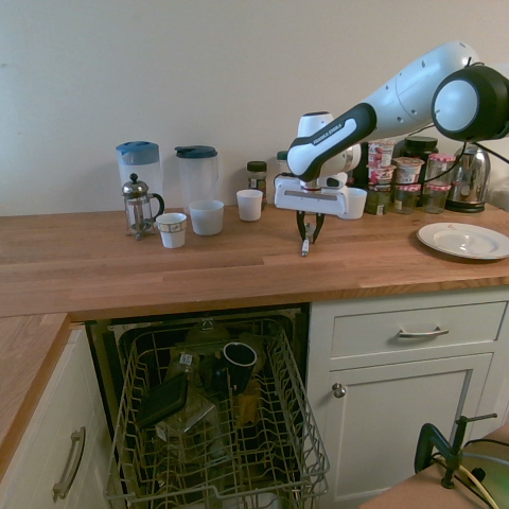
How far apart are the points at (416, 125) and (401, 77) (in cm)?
8.7
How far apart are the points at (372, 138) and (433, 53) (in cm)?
17.1
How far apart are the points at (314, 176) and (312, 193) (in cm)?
18.0
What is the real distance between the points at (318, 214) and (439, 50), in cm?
52.2
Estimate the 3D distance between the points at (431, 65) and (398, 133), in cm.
13.4
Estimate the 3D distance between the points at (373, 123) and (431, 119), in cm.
9.7
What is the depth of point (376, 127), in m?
0.777
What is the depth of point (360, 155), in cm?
96.6
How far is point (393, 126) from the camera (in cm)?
77.0
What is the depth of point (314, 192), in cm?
109.8
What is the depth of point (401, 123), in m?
0.760
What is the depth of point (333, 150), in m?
0.845
